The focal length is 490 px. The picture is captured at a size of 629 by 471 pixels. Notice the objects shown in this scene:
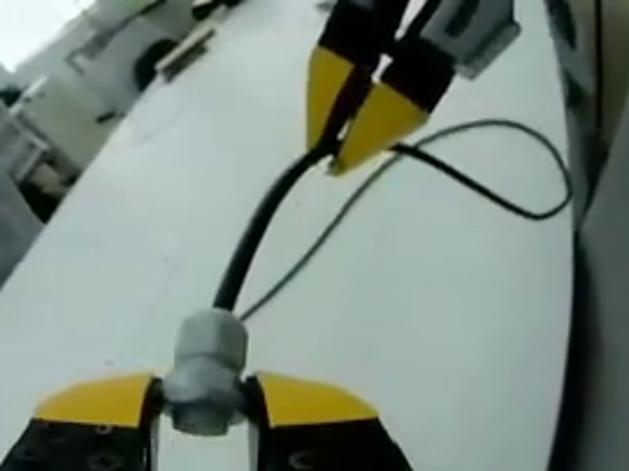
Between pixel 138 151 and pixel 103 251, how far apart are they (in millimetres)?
336

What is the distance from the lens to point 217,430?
117 millimetres

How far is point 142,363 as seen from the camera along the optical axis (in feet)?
2.10

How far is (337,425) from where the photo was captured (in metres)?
0.09

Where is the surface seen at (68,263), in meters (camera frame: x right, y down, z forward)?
(-0.508, 0.071, 0.941)

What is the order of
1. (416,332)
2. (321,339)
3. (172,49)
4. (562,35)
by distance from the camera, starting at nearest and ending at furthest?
(416,332) < (321,339) < (562,35) < (172,49)

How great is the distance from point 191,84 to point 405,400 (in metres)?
1.05

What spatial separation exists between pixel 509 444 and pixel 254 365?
301 millimetres

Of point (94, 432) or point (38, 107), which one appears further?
point (38, 107)

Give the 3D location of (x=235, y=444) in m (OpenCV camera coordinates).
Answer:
(-0.073, 0.225, 0.489)

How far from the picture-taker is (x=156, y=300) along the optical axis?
28.17 inches

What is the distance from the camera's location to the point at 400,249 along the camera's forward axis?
1.828 feet

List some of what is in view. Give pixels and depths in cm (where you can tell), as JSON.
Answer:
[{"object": "cable", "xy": [254, 233]}, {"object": "gland", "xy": [205, 372], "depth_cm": 11.7}]

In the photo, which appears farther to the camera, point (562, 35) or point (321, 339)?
point (562, 35)

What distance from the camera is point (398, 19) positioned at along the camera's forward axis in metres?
0.19

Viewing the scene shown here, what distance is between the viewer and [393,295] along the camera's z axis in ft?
1.71

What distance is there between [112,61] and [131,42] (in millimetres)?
100

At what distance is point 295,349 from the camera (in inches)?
21.23
